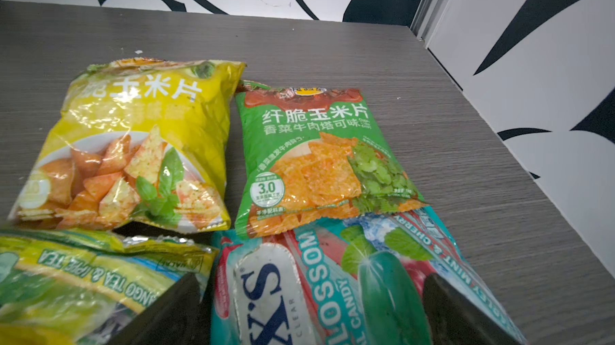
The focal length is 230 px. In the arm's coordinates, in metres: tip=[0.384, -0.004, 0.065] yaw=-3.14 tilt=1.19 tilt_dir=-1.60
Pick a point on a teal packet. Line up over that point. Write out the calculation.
Teal packet: pixel (318, 300)
Where the gripper would land: (307, 296)
Offset right in the image ≈ 0.006 m
Offset up in the image ≈ -0.002 m
Image right, in the arm's axes = (cos(yaw), sin(yaw)) = (cos(-3.14), sin(-3.14)) = (-1.000, -0.002)
Image up, in the arm's axes = (-sin(yaw), cos(yaw)) = (0.002, -1.000)
Move = offset right × image right + offset up × image up = 0.006 × (-1.000, -0.002) + (-0.002) × (0.002, -1.000) = (-0.006, 0.002) m
New position = tip + move = (0.384, -0.004) + (-0.006, 0.002) = (0.378, -0.002) m
Distance to move = √((-0.006)² + 0.002²) = 0.006 m
Lined up already (within 0.02 m)? 0.006 < 0.02, so yes
